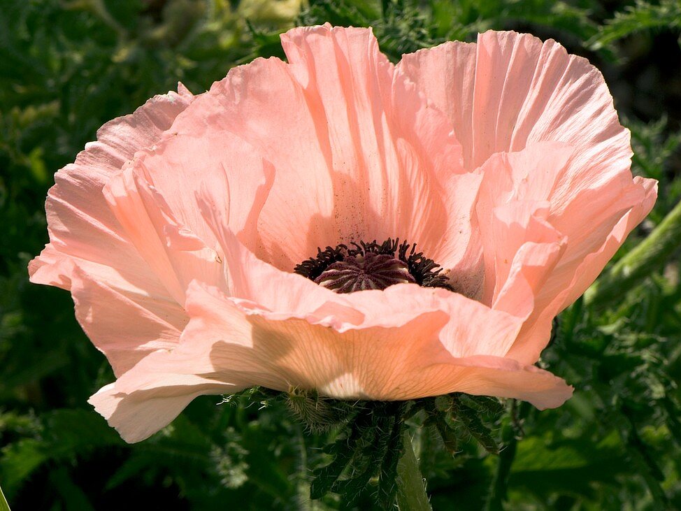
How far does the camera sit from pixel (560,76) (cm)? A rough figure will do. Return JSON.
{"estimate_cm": 34}

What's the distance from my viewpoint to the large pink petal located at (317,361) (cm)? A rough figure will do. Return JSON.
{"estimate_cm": 30}

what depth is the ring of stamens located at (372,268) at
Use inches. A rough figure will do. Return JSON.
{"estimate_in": 14}

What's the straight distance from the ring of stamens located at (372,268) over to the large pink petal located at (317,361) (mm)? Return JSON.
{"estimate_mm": 48}

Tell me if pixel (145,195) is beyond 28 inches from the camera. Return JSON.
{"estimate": false}

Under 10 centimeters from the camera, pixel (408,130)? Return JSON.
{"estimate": false}

